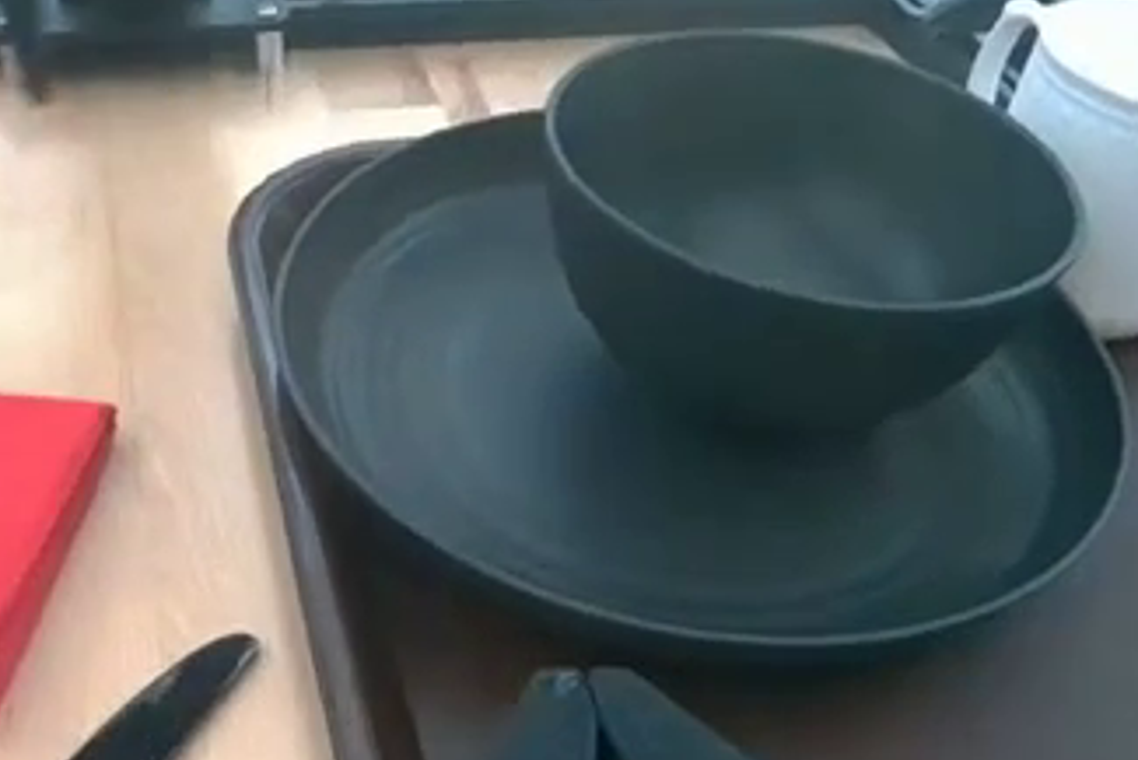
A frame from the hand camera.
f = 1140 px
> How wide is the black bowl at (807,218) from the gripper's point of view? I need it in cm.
About 12.7cm
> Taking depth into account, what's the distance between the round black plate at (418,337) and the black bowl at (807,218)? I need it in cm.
About 13.3cm
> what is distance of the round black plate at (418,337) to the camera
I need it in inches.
About 14.0in
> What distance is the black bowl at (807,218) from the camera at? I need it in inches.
About 14.6in
